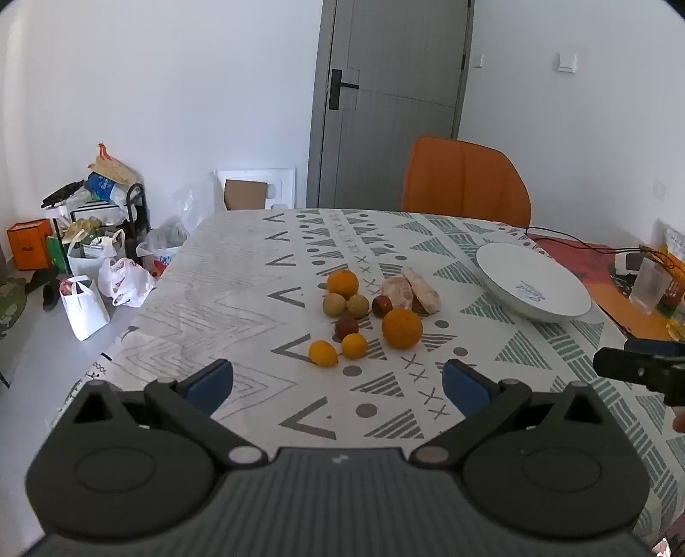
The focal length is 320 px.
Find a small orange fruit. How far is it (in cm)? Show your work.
Location: (403, 327)
Edge pixels: (381, 328), (422, 328)
Span in the image = 422 - 381 = 41 px
True span: about 4.2 cm
Distance = focal length * true span / span in the image = 320 * 4.2 / 41 = 32.8 cm
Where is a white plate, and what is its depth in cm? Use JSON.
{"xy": [529, 281], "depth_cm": 46.6}
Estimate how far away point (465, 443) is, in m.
0.061
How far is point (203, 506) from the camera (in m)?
0.041
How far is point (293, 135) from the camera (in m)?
1.607
